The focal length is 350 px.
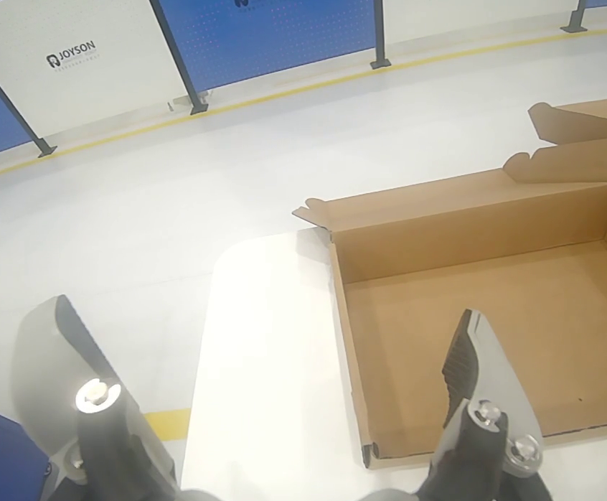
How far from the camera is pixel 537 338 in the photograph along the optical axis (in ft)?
1.04

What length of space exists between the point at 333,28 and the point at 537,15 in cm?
157.6

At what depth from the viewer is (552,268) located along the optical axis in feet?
1.23

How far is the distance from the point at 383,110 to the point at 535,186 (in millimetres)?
2159

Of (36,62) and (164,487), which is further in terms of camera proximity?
(36,62)

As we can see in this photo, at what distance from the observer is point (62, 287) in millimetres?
1685

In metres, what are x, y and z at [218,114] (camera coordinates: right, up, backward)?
(-0.684, 1.085, -2.891)

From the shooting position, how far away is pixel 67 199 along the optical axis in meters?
2.37

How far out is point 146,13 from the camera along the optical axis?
255.5 centimetres

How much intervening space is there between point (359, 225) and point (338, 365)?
6.01 inches

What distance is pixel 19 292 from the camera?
1.73m

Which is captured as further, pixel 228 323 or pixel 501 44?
pixel 501 44

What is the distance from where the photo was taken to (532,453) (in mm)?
75

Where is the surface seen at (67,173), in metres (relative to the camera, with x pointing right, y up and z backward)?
(-1.832, 0.603, -2.676)

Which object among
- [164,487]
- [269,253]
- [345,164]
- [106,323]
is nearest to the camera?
[164,487]

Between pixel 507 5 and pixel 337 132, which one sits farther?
pixel 507 5

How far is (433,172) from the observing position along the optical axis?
1.79 m

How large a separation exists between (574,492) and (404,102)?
8.239 ft

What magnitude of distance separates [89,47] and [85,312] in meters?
2.20

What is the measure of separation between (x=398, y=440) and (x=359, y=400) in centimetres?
7.0

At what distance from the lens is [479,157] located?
5.926 feet

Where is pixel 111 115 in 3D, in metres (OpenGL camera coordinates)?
(-1.643, 1.156, -3.023)

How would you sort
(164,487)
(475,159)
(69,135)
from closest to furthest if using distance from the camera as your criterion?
1. (164,487)
2. (475,159)
3. (69,135)
